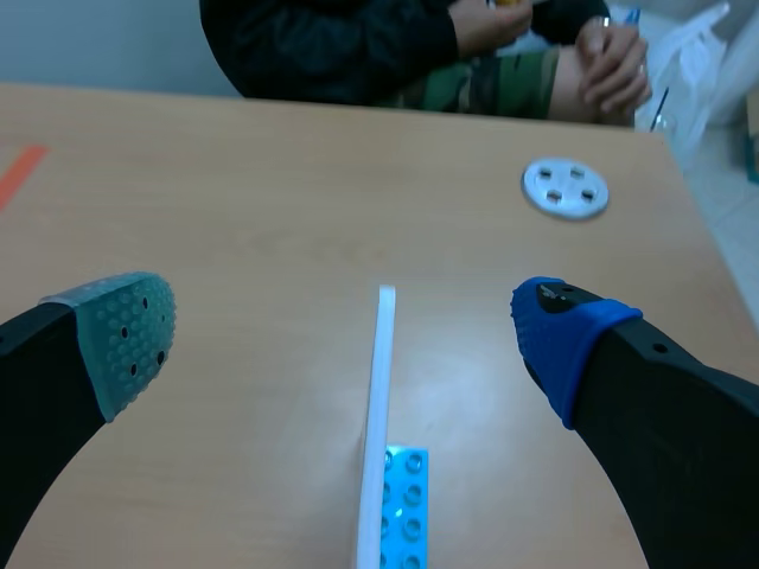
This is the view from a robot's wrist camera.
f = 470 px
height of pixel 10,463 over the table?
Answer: 200 mm
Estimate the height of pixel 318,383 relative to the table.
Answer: 0 mm
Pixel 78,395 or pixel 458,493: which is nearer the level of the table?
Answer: pixel 458,493
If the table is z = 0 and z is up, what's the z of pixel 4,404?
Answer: 208 mm
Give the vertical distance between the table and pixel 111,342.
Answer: 195 mm
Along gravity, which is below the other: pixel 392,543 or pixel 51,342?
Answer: pixel 392,543
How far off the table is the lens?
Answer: 281 mm
